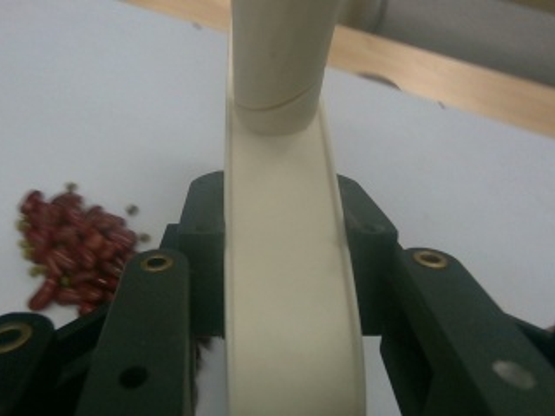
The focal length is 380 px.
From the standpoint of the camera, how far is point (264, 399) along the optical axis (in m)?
0.07

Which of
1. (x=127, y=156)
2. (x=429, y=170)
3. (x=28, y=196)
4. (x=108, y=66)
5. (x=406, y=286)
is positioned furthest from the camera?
(x=108, y=66)

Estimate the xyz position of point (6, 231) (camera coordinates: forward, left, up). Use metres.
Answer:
(0.180, 0.138, -0.012)

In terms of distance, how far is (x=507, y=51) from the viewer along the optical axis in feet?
4.30

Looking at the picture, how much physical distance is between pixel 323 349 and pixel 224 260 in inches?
1.02

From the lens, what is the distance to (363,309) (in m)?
0.08

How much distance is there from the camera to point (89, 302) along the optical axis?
163 millimetres

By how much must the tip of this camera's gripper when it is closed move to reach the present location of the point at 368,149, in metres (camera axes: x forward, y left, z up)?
(0.136, -0.059, 0.044)

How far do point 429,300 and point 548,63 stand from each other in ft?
5.20

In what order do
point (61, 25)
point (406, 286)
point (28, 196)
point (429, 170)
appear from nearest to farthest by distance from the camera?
point (406, 286) < point (28, 196) < point (429, 170) < point (61, 25)

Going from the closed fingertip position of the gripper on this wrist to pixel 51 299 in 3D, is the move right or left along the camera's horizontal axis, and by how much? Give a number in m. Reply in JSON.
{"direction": "left", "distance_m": 0.101}

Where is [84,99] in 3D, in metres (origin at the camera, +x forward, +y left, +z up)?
(0.243, 0.131, 0.073)

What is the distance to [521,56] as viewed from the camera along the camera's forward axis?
1313 mm

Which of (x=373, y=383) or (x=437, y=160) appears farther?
(x=437, y=160)

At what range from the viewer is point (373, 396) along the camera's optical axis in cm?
16.1

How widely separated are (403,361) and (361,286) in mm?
16

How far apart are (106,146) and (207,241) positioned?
17.5 cm

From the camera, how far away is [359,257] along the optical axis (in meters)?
0.08

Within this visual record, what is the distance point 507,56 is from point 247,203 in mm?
1544

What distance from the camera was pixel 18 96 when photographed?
0.778 feet

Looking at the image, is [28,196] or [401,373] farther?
[28,196]

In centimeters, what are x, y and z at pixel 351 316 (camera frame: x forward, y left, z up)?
(7.4, -1.4, -2.1)

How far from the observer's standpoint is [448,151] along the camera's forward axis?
10.14 inches

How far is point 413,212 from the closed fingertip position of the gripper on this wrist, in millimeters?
136

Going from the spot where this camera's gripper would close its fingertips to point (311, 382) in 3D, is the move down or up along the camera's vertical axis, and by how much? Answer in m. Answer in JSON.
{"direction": "down", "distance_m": 0.025}

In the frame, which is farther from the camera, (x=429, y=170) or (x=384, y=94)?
(x=384, y=94)

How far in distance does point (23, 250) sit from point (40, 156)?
64mm
